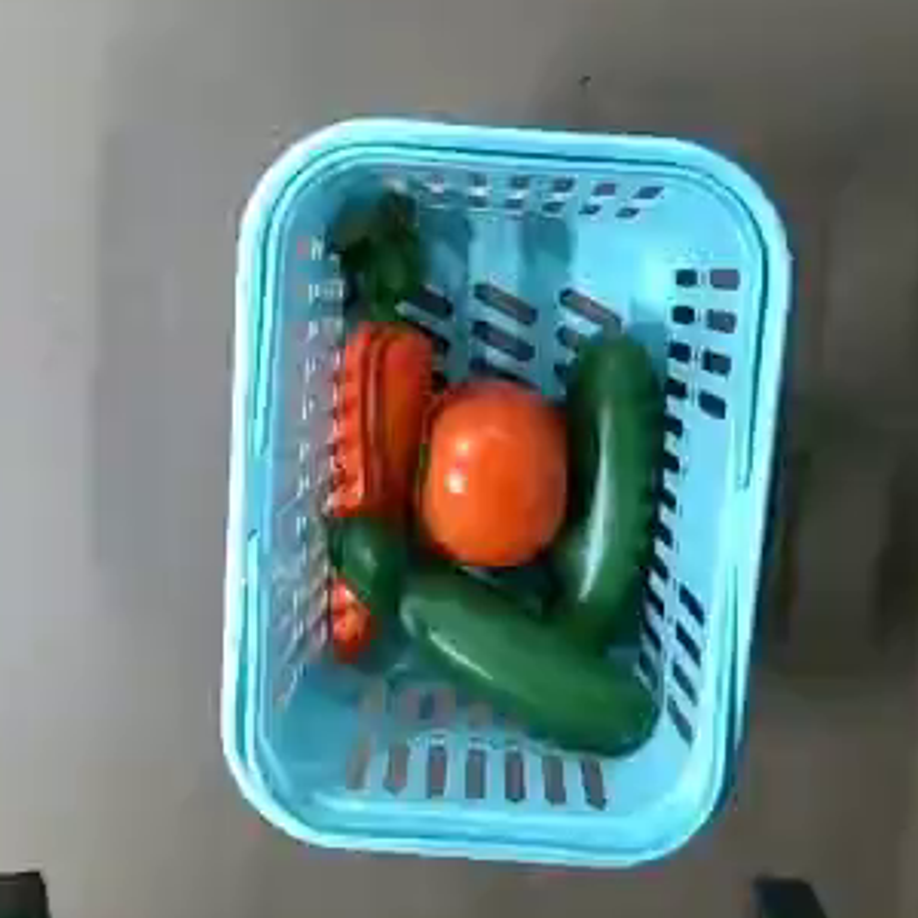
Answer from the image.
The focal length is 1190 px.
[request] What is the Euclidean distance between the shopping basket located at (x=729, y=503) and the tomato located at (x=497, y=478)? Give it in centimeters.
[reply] Around 11.1 cm, point to point.
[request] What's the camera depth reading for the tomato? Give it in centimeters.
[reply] Maybe 51.3 cm.
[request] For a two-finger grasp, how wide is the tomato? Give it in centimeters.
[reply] It's about 6.4 cm across.
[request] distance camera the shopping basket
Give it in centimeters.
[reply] About 44.2 cm.
